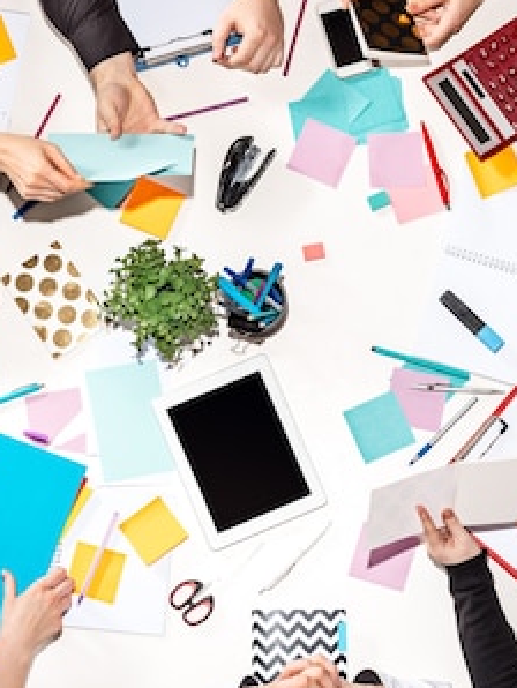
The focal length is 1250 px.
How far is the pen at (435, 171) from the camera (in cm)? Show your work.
Edge pixels: (424, 122), (450, 209)
True span across the view: about 14.4 cm
Span in the image = sqrt((450 - 424)^2 + (209 - 122)^2) = 91 px
Distance = focal length * true span / span in the image = 1250 * 14.4 / 91 = 197.8 cm
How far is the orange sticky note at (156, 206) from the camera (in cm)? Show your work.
Edge pixels: (163, 182), (138, 232)
True span across the view: about 8.9 cm
Span in the image = sqrt((163 - 138)^2 + (232 - 182)^2) = 56 px
Distance = focal length * true span / span in the image = 1250 * 8.9 / 56 = 198.7 cm
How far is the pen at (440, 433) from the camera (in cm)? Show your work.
Edge pixels: (477, 395), (409, 466)
True span across the view: about 14.9 cm
Span in the image = sqrt((477 - 409)^2 + (466 - 395)^2) = 98 px
Distance = focal length * true span / span in the image = 1250 * 14.9 / 98 = 190.1 cm
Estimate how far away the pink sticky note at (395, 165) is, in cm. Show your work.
Edge pixels: (368, 162), (428, 162)
True span across the view: about 9.7 cm
Span in the image = 428 - 368 = 60 px
Distance = focal length * true span / span in the image = 1250 * 9.7 / 60 = 202.1 cm
